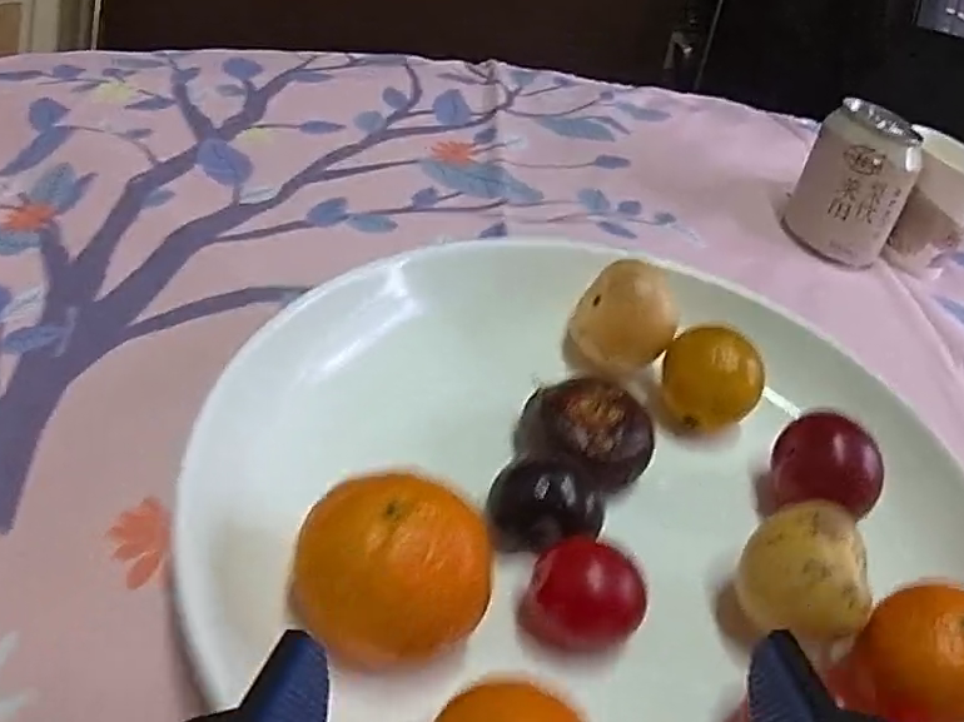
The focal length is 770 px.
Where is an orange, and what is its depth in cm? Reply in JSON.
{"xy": [394, 564], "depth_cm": 16.3}
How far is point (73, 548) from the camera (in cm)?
19.1
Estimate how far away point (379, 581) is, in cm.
16.2
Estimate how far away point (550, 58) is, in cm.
103.3
